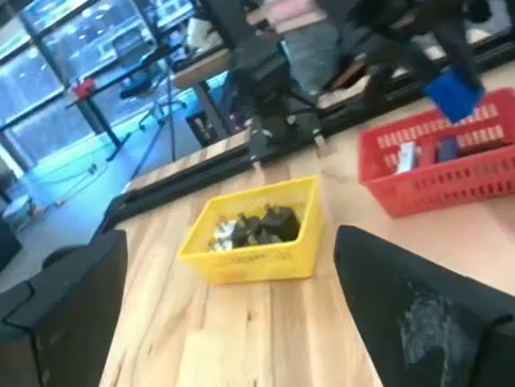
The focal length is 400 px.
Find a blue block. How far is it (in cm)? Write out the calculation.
Position in the image: (456, 99)
Edges: (438, 77), (472, 111)
Span in the image = √((472 − 438)² + (111 − 77)²) = 48 px
Real span ≈ 3.6 cm
Depth = focal length × real span / span in the image = 400 × 3.6 / 48 = 30.0 cm
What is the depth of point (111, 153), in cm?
466.3
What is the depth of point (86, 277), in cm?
7.7
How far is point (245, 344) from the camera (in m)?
0.372
